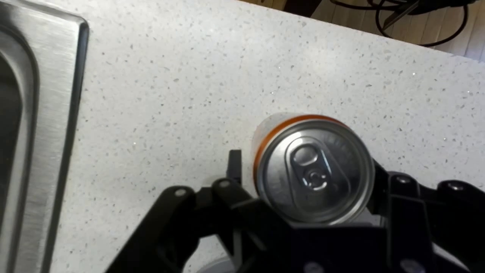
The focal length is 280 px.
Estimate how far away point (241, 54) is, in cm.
22.2
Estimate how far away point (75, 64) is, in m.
0.218
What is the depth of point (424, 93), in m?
0.225
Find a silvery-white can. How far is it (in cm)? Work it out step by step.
Position in the image: (313, 165)
Edge pixels: (253, 164), (374, 173)
Apparent size = sqrt((374 - 253)^2 + (173 - 164)^2) = 121 px
Physical size: about 5.8 cm
Distance from the camera = focal length * physical size / apparent size = 280 * 5.8 / 121 = 13.4 cm
